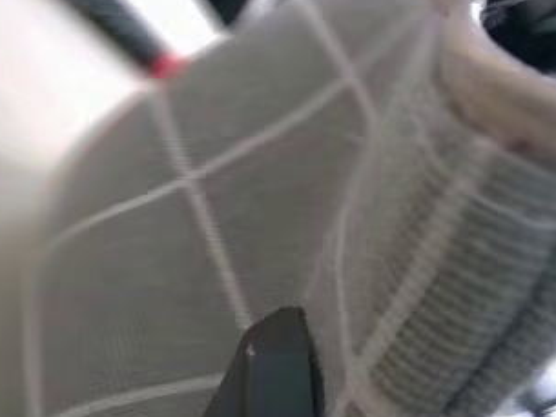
Query: Distance of the spot at (287, 122) from the lens?
a. 18.8 inches b. 12.3 inches c. 8.0 inches d. 5.3 inches
Result: d. 5.3 inches
Query: How far does the spot at (538, 20) lie from the point of view of this shot?
a. 4.7 inches b. 8.4 inches
Result: b. 8.4 inches
Query: Depth of the spot at (53, 8) minus depth of the spot at (367, 381)?
a. 12.6 inches b. 19.4 inches c. 8.2 inches
Result: a. 12.6 inches
Query: Which one's nearer, the spot at (296, 416) or the spot at (188, 153)?
a. the spot at (296, 416) b. the spot at (188, 153)
Result: a. the spot at (296, 416)
Query: How much distance separates the camera from the spot at (146, 350)?
a. 6.7 inches b. 4.3 inches
Result: b. 4.3 inches
Query: Distance from the spot at (367, 381) to the spot at (146, 350)?
a. 2.2 inches b. 1.1 inches c. 1.6 inches
Result: a. 2.2 inches
